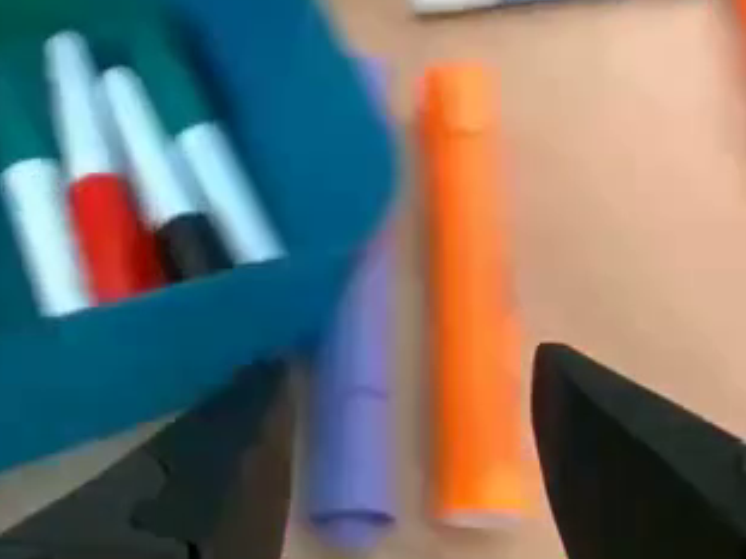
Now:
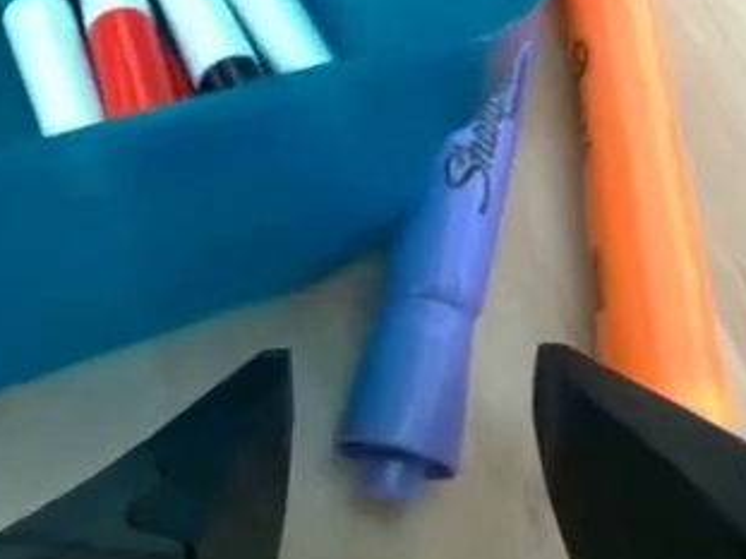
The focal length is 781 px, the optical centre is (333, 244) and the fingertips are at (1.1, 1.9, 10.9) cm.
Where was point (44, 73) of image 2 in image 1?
[35, 225]
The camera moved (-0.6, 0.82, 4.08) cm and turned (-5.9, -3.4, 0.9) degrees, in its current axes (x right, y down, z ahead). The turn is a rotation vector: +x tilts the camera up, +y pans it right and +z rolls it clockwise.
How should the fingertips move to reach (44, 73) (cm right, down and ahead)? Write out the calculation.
Same point in image 1: (35, 225)
Lens distortion: small
Without the rotation = (35, 225) rotated by (5.9, 3.4, -0.9) degrees = (84, 150)
Shift in y = 150 − 73 = 77 px
Pixels from centre = 150 − 244 = -94 px
Depth = (focal length × move down − pixels from centre × move ahead) ÷ shift = (781 × 0.82 − (-94) × 4.08) ÷ 77 = (640.42 − (-383.52)) ÷ 77 = 1023.94 ÷ 77 = 13.3 cm
Right of the camera = (x − centre x) × depth ÷ focal length = (44 − 333) × 13.3 ÷ 781 = -4.9 cm
Down from the camera = (y − centre y) × depth ÷ focal length = (73 − 244) × 13.3 ÷ 781 = -2.9 cm
From the fingertips = (right, down, depth) − fingertips = (-4.9, -2.9, 13.3) − (1.1, 1.9, 10.9) = (-6.0, -4.8, 2.4) cm
Is that point where the fingertips would close? no
